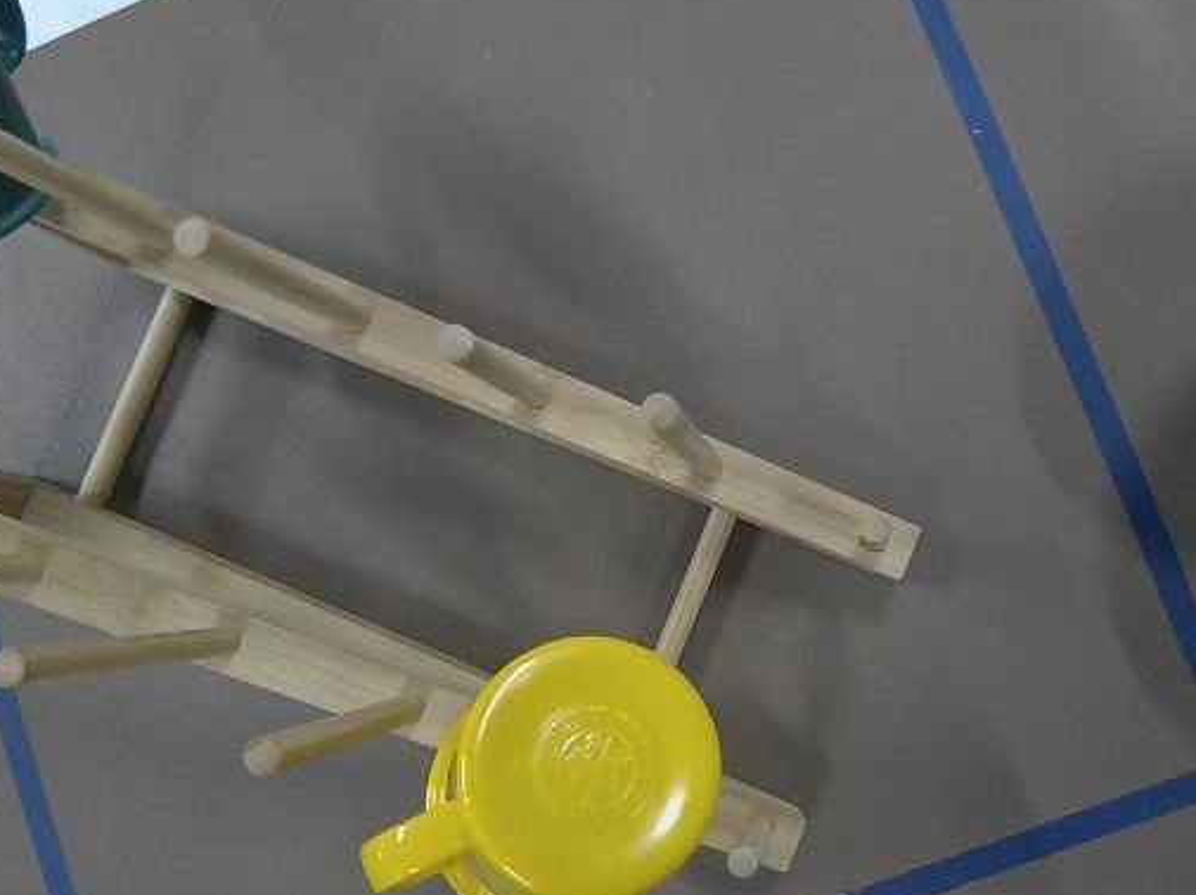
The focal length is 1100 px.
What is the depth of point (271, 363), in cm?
39.8
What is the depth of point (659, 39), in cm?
39.0
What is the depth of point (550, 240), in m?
0.390
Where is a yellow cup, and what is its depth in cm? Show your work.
Pixel: (576, 780)
Endpoints: (455, 725), (660, 881)
Apparent size = sqrt((660 - 455)^2 + (881 - 725)^2) = 258 px
Physical size: about 6.3 cm
Depth = focal length * physical size / apparent size = 1100 * 6.3 / 258 = 26.9 cm
